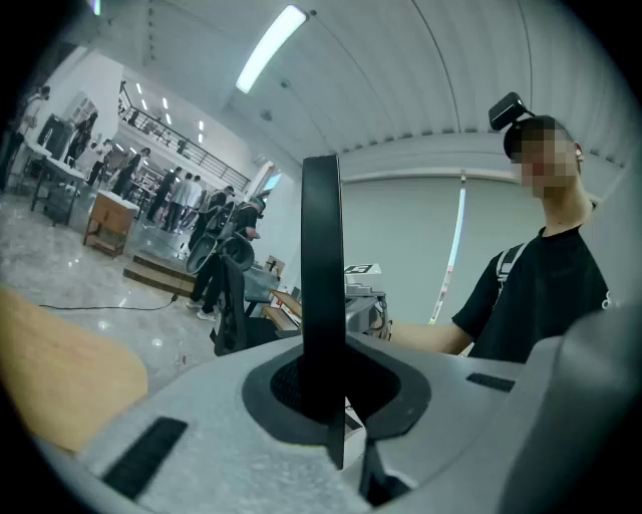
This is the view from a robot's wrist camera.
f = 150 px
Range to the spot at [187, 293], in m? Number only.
1.49
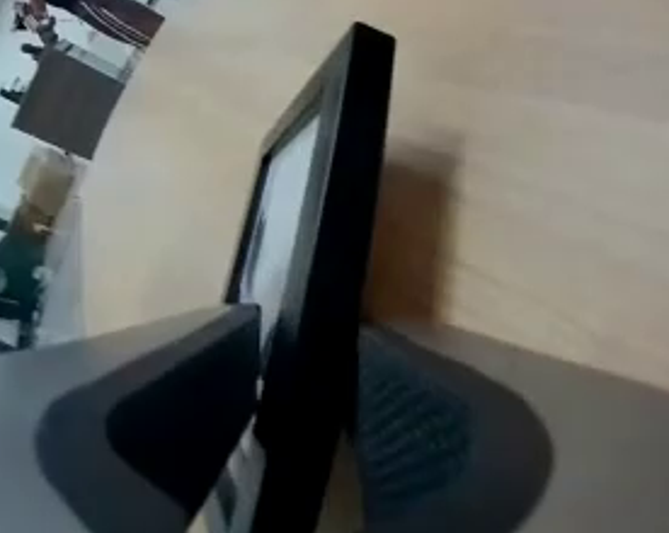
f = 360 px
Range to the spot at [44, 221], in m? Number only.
3.65
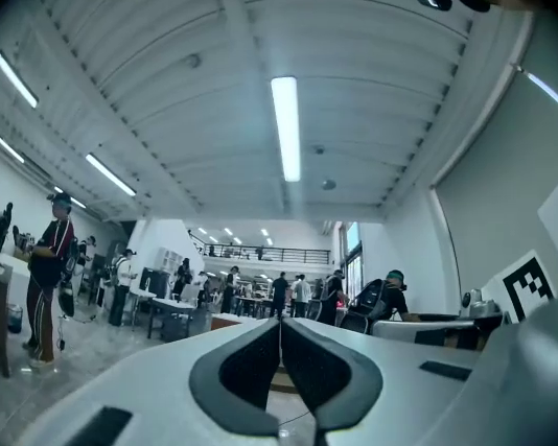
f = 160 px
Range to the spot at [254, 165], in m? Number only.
2.14
